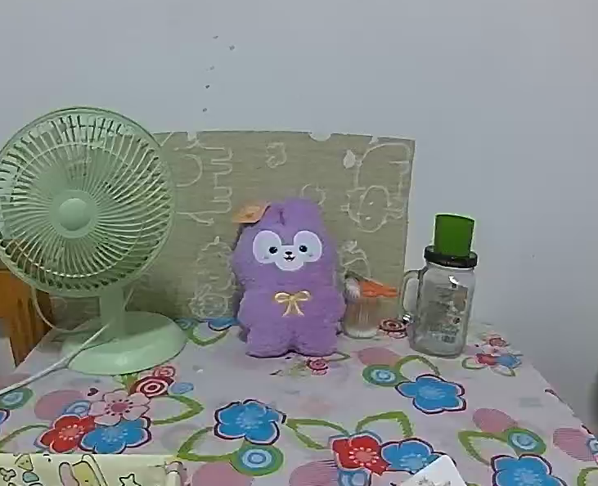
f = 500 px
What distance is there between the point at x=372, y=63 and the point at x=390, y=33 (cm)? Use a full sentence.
A straight line from the point at x=372, y=63 to the point at x=390, y=33 would be 5.6 centimeters long.
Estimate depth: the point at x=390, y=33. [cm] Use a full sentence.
From the viewpoint of this photo, the point at x=390, y=33 is 69.7 centimeters away.
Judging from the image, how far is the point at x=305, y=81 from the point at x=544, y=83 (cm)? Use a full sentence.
The direct distance between the point at x=305, y=81 and the point at x=544, y=83 works out to 38.1 centimeters.
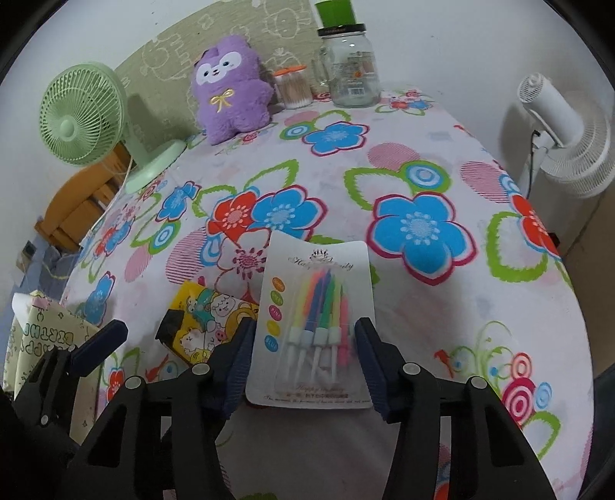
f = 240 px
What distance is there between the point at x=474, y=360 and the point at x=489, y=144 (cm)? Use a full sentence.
A straight line from the point at x=474, y=360 to the point at x=489, y=144 would be 64.0 centimeters long.
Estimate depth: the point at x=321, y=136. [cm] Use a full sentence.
From the viewpoint of this photo, the point at x=321, y=136 is 26.6 centimeters away.
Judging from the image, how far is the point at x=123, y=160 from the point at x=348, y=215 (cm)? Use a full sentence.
The direct distance between the point at x=123, y=160 and the point at x=348, y=215 works out to 64.6 centimeters.
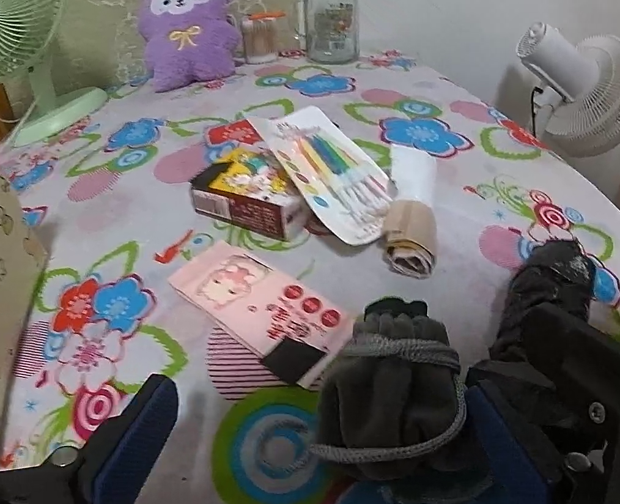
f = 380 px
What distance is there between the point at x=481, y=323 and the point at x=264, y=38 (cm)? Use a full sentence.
A straight line from the point at x=481, y=323 to the point at x=264, y=38 would be 52.2 centimeters long.
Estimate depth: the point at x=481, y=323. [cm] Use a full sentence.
From the viewpoint of this photo, the point at x=481, y=323 is 16.0 centimeters away.
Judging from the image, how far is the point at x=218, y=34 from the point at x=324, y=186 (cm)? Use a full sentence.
The direct distance between the point at x=218, y=34 and the point at x=324, y=186 works out to 38.9 centimeters.
